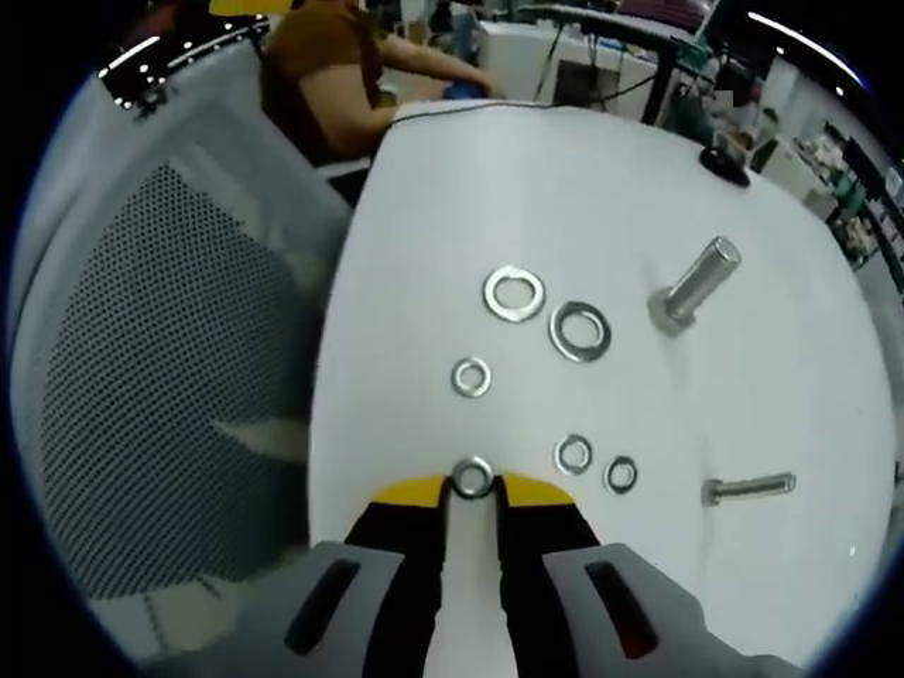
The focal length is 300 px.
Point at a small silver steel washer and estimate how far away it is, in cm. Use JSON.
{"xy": [469, 363], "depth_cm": 14.7}
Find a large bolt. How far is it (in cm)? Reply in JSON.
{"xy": [673, 304], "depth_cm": 13.9}
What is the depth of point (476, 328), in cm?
15.6
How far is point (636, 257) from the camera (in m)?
0.18
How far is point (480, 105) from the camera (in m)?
0.28
